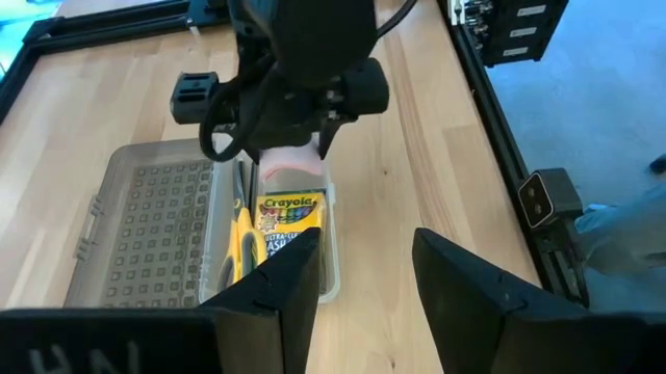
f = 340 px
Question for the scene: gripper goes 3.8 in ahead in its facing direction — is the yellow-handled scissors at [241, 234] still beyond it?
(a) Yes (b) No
(a)
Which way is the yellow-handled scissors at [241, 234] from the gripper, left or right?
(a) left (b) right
(a)
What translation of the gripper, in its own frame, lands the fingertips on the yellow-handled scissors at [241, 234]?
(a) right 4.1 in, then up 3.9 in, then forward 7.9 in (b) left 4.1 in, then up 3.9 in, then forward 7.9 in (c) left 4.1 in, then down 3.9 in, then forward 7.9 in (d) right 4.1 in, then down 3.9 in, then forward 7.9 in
(c)
